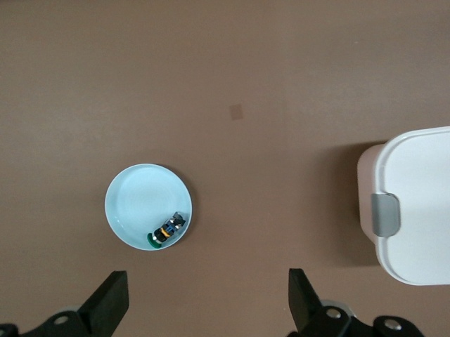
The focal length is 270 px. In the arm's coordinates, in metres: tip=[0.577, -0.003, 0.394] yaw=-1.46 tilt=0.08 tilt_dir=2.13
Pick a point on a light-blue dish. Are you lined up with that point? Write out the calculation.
Light-blue dish: at (145, 193)
Spot straight below the gripper: (237, 177)
Offset right in the picture ≈ -0.193 m
Offset up in the picture ≈ -0.032 m
Picture right, in the arm's axes = (cos(yaw), sin(yaw)) = (cos(-1.46), sin(-1.46)) = (0.111, -0.994)
Picture up, in the arm's axes = (-sin(yaw), cos(yaw)) = (0.994, 0.111)
Move = offset right · picture right + offset up · picture up = -0.193 · (0.111, -0.994) + (-0.032) · (0.994, 0.111) = (-0.053, 0.188) m
Goal = tip + move = (0.577, -0.003) + (-0.053, 0.188) = (0.524, 0.185) m
Length of the move = √((-0.053)² + 0.188²) = 0.195 m
Lined up (within 0.02 m)? 0.195 ≥ 0.02, so no
